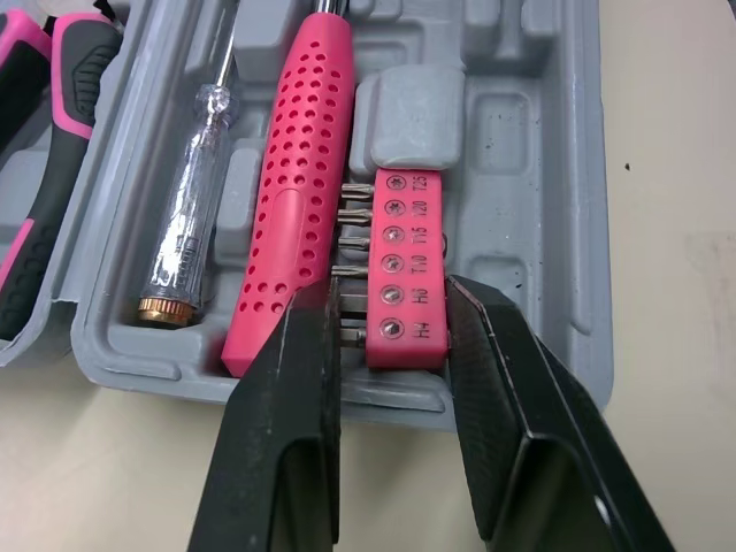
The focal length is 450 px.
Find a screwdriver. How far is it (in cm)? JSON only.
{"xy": [173, 292], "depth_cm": 11.0}
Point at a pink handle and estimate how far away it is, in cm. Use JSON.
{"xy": [313, 104], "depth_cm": 11.3}
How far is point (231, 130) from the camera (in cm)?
12.8
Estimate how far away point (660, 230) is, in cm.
11.0
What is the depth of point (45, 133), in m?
0.14
